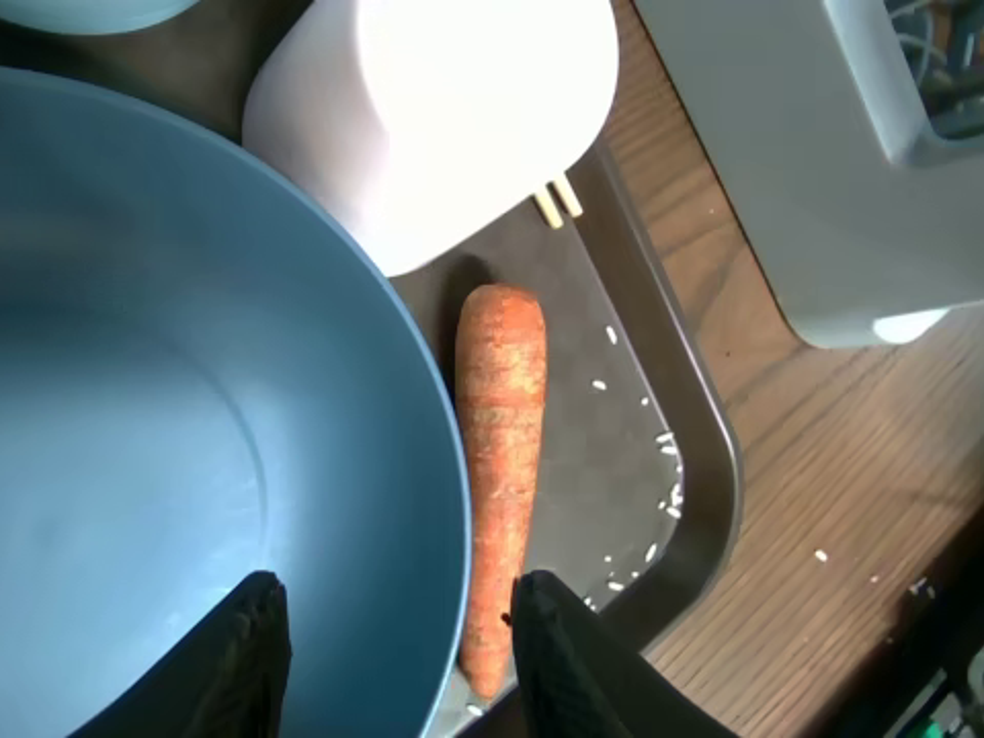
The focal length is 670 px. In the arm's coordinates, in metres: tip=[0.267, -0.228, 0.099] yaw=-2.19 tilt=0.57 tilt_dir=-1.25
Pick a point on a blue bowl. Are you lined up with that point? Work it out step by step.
Blue bowl: at (42, 411)
Spot straight below the gripper: (263, 484)
Error right in the image ≈ -0.057 m
Error up in the image ≈ 0.022 m
Image right, in the arm's axes = (cos(yaw), sin(yaw)) = (cos(-2.19), sin(-2.19)) = (-0.580, -0.814)
Image up, in the arm's axes = (-sin(yaw), cos(yaw)) = (0.814, -0.580)
Move = error right × image right + error up × image up = -0.057 × (-0.580, -0.814) + 0.022 × (0.814, -0.580) = (0.051, 0.034) m
Goal = tip + move = (0.267, -0.228) + (0.051, 0.034) = (0.318, -0.194) m
Distance to move = √(0.051² + 0.034²) = 0.061 m
Lined up (within 0.02 m)? 0.061 ≥ 0.02, so no
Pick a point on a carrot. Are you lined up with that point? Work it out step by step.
Carrot: at (499, 462)
Spot straight below the gripper: (263, 484)
Error right in the image ≈ 0.064 m
Error up in the image ≈ 0.008 m
Image right, in the arm's axes = (cos(yaw), sin(yaw)) = (cos(-2.19), sin(-2.19)) = (-0.580, -0.814)
Image up, in the arm's axes = (-sin(yaw), cos(yaw)) = (0.814, -0.580)
Move = error right × image right + error up × image up = 0.064 × (-0.580, -0.814) + 0.008 × (0.814, -0.580) = (-0.031, -0.057) m
Goal = tip + move = (0.267, -0.228) + (-0.031, -0.057) = (0.236, -0.285) m
Distance to move = √((-0.031)² + (-0.057)²) = 0.065 m
Lined up (within 0.02 m)? 0.065 ≥ 0.02, so no
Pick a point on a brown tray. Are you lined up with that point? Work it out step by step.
Brown tray: at (714, 443)
Spot straight below the gripper: (263, 484)
Error right in the image ≈ 0.158 m
Error up in the image ≈ 0.008 m
Image right, in the arm's axes = (cos(yaw), sin(yaw)) = (cos(-2.19), sin(-2.19)) = (-0.580, -0.814)
Image up, in the arm's axes = (-sin(yaw), cos(yaw)) = (0.814, -0.580)
Move = error right × image right + error up × image up = 0.158 × (-0.580, -0.814) + 0.008 × (0.814, -0.580) = (-0.085, -0.133) m
Goal = tip + move = (0.267, -0.228) + (-0.085, -0.133) = (0.182, -0.361) m
Distance to move = √((-0.085)² + (-0.133)²) = 0.158 m
Lined up (within 0.02 m)? 0.158 ≥ 0.02, so no
